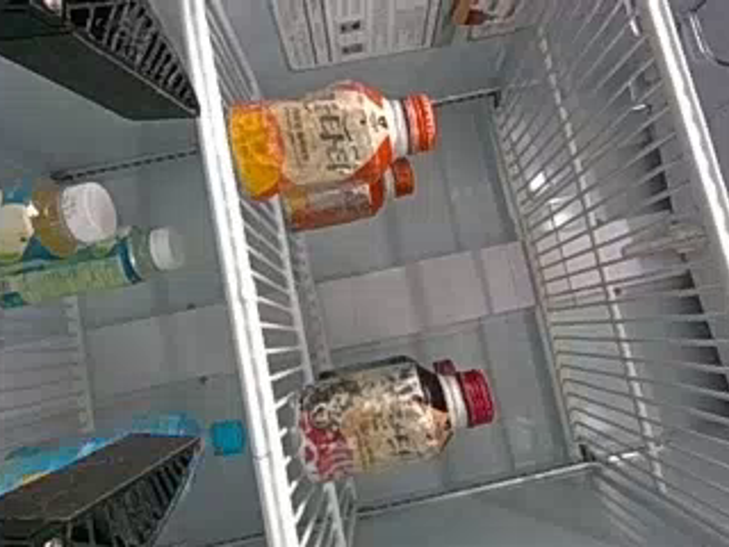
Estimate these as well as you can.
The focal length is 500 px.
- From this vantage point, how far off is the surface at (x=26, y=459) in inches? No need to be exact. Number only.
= 13
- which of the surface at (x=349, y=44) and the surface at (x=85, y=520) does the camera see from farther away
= surface at (x=349, y=44)
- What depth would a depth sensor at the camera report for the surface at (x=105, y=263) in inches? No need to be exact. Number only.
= 18
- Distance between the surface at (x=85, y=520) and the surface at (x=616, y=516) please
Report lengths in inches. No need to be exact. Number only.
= 18
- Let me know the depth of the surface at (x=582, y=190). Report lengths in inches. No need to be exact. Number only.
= 18
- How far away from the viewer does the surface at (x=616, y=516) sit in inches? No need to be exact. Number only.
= 17
